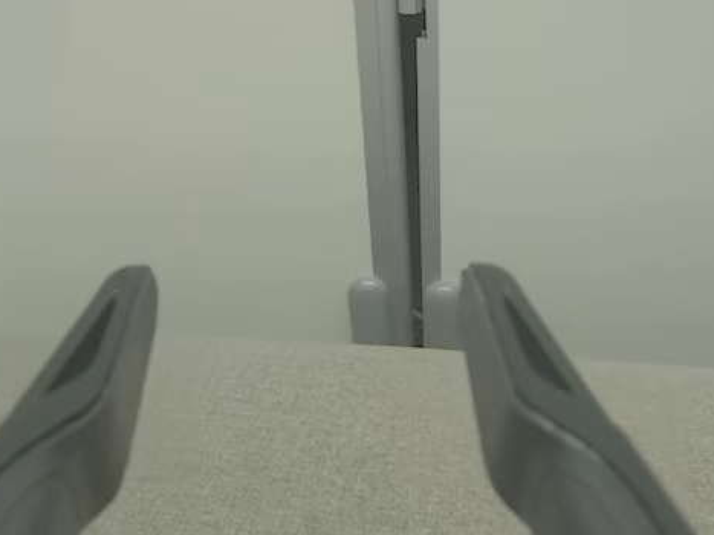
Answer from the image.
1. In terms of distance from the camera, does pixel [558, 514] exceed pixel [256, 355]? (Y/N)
N
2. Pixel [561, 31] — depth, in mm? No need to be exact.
590 millimetres
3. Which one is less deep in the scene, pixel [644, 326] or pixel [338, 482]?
pixel [338, 482]
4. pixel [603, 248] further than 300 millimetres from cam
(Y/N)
Y
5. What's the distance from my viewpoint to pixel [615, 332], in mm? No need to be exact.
708 millimetres
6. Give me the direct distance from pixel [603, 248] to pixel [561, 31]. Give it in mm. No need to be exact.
193 millimetres
